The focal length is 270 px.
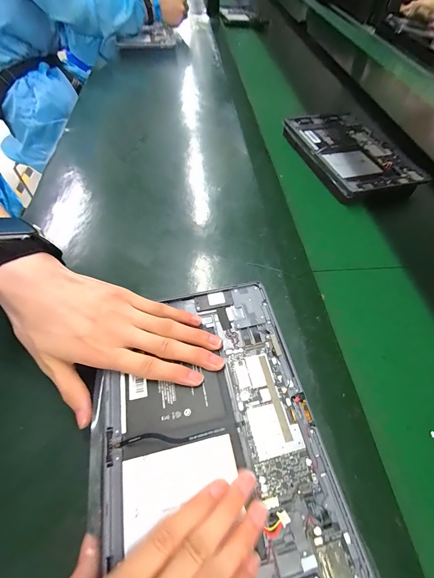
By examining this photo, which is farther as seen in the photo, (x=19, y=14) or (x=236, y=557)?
(x=19, y=14)

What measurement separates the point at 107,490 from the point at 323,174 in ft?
1.690

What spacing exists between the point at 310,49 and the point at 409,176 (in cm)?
84.0

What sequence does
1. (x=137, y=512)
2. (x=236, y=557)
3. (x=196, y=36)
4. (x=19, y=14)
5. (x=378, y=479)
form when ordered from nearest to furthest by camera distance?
(x=236, y=557) < (x=137, y=512) < (x=378, y=479) < (x=19, y=14) < (x=196, y=36)

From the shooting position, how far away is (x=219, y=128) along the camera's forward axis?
1.950 feet

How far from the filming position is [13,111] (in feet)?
2.974

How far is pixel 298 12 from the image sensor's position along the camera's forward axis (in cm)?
183.7

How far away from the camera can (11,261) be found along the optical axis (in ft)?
0.762

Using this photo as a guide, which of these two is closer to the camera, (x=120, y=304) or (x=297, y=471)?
(x=297, y=471)

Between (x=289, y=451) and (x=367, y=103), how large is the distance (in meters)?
0.902

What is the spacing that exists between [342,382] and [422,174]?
43.4 centimetres

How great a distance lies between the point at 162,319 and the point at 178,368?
49 mm

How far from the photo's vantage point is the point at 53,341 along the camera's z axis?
22.9cm

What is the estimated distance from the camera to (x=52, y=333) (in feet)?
0.749

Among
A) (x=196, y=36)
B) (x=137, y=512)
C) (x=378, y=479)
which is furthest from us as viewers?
(x=196, y=36)

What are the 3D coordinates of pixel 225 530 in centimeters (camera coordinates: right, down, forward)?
(0.6, 15.5, 16.6)

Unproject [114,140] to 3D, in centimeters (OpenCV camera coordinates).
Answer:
(-33.9, -49.8, 96.3)

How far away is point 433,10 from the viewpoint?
1.097 metres

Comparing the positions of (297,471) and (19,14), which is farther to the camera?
(19,14)

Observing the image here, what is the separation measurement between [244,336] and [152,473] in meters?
0.134

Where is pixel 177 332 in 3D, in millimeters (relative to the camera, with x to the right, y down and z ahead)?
(-36, 42, 251)

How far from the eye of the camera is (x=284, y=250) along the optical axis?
363mm

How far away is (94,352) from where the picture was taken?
9.07 inches
